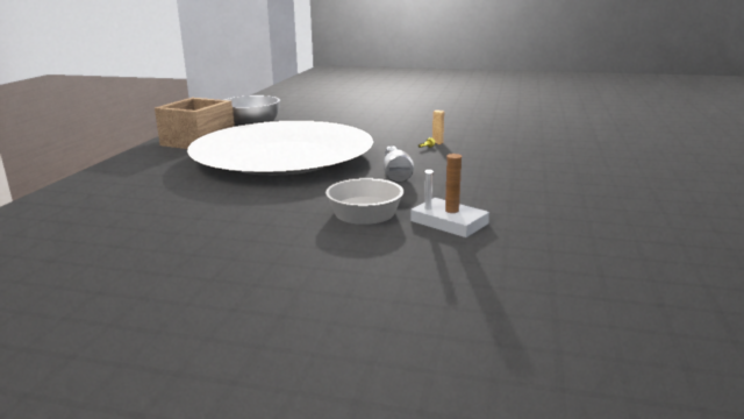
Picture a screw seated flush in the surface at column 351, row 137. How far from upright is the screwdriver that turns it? about 23°
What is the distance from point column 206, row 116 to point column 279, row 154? about 0.138 meters
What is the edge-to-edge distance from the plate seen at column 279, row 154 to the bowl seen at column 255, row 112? about 0.022 meters
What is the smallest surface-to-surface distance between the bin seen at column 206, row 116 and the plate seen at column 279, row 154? about 0.009 meters
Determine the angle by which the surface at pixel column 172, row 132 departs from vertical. about 0°
